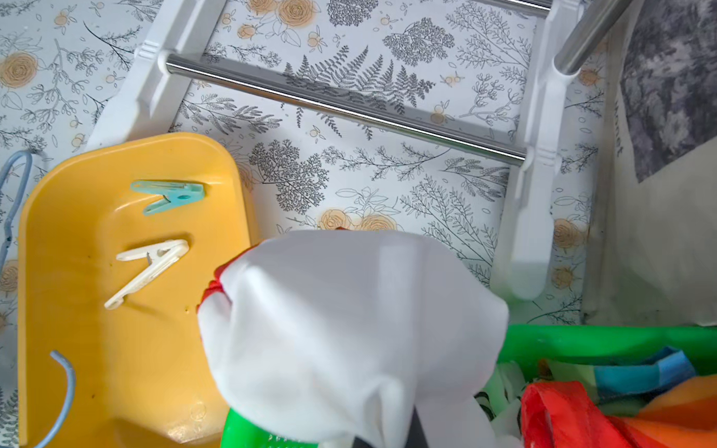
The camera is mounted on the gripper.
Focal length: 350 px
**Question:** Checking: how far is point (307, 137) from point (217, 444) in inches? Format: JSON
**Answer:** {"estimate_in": 10.4}

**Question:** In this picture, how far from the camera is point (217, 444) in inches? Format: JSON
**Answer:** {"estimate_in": 11.6}

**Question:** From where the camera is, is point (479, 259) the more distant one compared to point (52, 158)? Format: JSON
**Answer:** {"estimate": false}

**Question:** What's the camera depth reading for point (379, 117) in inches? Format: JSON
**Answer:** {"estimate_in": 12.7}

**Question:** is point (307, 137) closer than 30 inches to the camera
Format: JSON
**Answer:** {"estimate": true}

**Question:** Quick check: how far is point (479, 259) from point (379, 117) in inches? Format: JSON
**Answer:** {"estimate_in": 6.1}

